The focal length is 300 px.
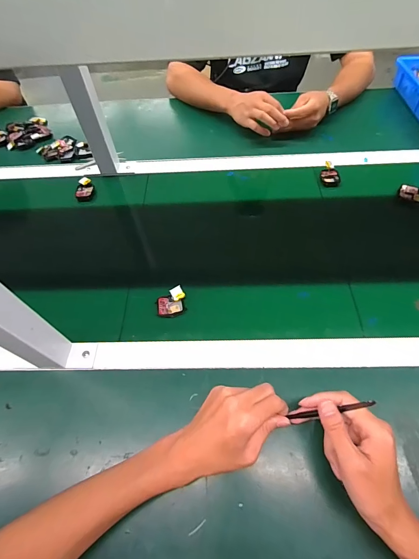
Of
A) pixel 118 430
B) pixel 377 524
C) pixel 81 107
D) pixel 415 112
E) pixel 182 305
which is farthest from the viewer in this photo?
pixel 415 112

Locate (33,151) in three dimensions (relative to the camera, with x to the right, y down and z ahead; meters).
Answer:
(-0.424, -0.308, 0.713)

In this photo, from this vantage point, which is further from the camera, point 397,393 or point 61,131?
point 61,131

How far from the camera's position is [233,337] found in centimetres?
45.2

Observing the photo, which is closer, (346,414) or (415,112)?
(346,414)

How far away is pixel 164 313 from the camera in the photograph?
1.538 ft

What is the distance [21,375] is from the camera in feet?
1.399

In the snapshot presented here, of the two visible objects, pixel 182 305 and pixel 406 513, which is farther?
pixel 182 305

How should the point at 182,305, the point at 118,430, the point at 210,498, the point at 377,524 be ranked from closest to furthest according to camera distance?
1. the point at 377,524
2. the point at 210,498
3. the point at 118,430
4. the point at 182,305

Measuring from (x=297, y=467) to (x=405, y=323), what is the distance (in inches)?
10.85

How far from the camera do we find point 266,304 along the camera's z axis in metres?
0.454

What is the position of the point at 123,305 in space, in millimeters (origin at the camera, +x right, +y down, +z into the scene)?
(-141, 42, 484)

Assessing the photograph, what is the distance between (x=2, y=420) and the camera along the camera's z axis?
39.5 centimetres

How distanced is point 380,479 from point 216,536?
0.186 meters

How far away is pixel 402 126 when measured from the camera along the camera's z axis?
71.3 cm

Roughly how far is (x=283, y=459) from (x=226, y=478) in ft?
0.238

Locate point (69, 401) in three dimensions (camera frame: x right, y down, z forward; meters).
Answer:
(-0.193, 0.169, 0.407)

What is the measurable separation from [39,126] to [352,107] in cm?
79.6

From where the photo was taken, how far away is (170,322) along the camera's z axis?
1.525 ft

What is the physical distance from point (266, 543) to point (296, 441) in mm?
108

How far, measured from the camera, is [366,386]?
15.56 inches

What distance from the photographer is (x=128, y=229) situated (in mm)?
828

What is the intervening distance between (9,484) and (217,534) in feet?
0.833
